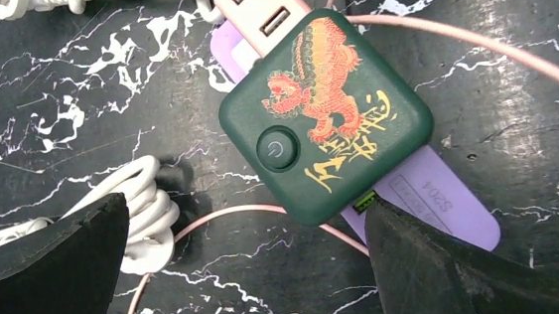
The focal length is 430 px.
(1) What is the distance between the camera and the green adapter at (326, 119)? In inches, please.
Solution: 5.4 inches
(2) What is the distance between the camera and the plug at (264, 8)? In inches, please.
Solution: 6.4 inches
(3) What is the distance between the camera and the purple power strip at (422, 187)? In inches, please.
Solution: 7.2 inches
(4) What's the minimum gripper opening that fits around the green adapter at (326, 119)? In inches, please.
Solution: 2.1 inches
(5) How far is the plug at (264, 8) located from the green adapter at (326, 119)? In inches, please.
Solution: 2.1 inches
